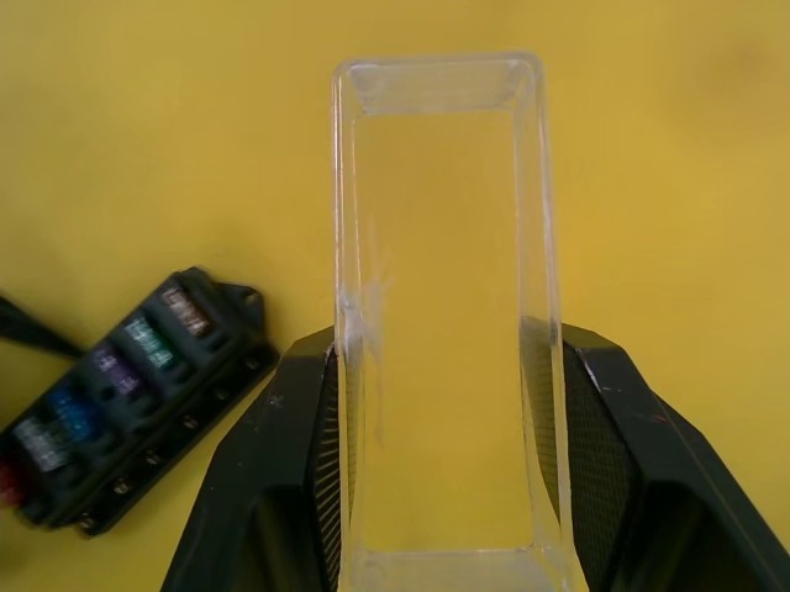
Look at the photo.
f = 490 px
distance from the green fuse at (138, 327) to the black fuse box at (87, 450)	4 centimeters
range to the green fuse at (138, 327)	17 centimeters
gripper opening for the blue fuse at (78, 416)	1 centimeter
